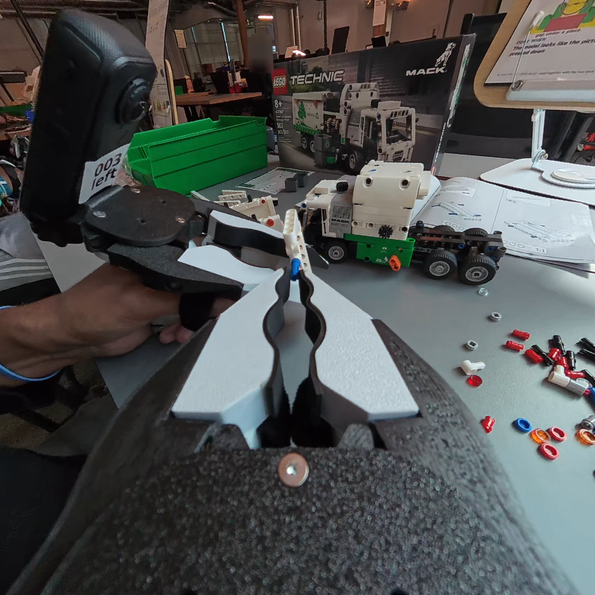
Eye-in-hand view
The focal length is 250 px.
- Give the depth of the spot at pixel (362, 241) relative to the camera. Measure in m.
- 0.269 metres.
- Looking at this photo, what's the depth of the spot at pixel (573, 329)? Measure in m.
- 0.204 metres.
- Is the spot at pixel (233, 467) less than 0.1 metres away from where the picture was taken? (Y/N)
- Y.
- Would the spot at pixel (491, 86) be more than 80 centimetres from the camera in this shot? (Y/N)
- N.
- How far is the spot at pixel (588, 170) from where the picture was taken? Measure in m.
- 0.410 metres.
